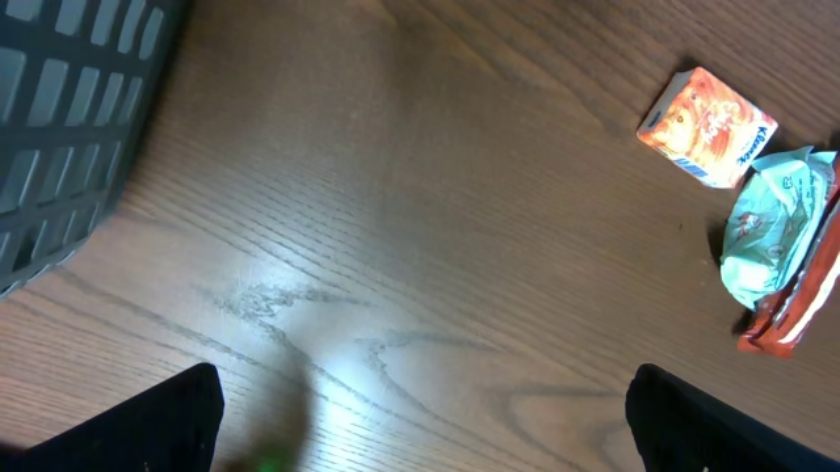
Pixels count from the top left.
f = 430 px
**In a left-to-right scan of the image, is the orange box at pixel [706, 129] met before or after the midpoint?**
After.

**If you stood in front of the camera looking at it, would the teal packet at pixel [780, 205] be on your left?**
Yes.

